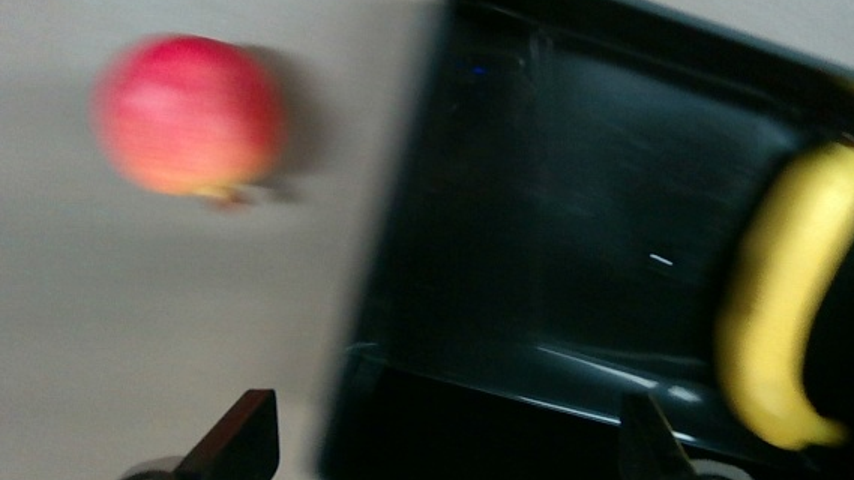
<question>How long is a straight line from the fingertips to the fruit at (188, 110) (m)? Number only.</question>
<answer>0.179</answer>
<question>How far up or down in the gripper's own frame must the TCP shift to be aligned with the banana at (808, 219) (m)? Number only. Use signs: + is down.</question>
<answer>-0.041</answer>
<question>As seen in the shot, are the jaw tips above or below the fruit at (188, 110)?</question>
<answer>below</answer>
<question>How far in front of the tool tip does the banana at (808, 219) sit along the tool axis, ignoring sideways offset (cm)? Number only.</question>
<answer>14.3</answer>
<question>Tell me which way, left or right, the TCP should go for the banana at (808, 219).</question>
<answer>right</answer>
